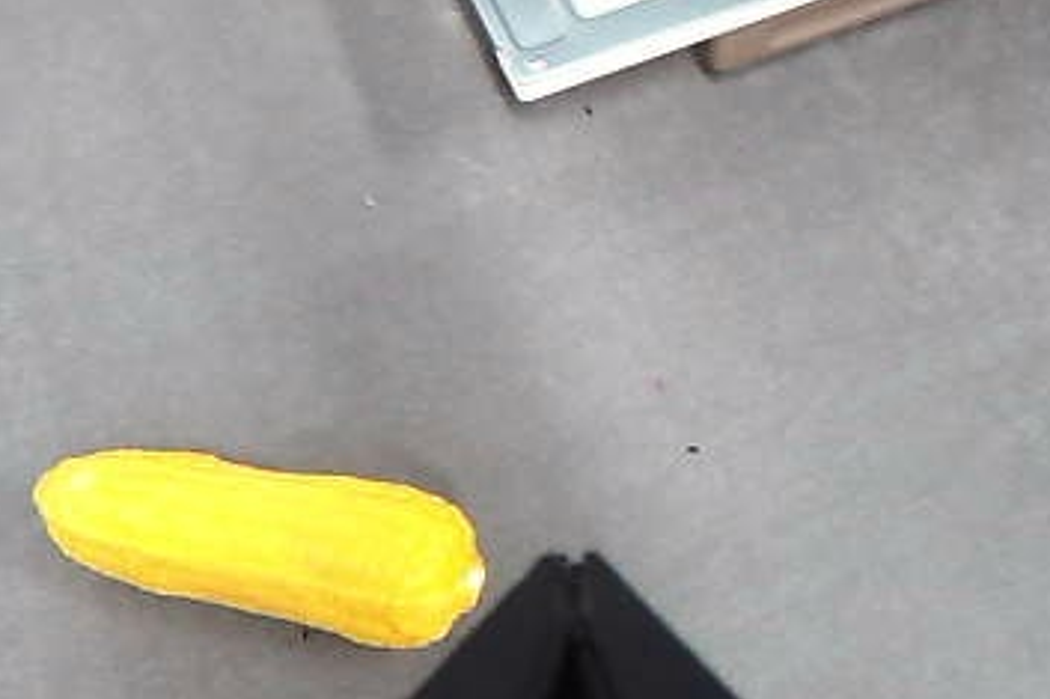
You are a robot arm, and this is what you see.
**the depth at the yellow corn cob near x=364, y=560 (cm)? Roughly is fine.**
Depth: 37 centimetres.

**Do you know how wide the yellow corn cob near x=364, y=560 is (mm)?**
Probably around 38 millimetres.

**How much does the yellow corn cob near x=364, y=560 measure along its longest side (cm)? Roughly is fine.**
Estimated 13 centimetres.

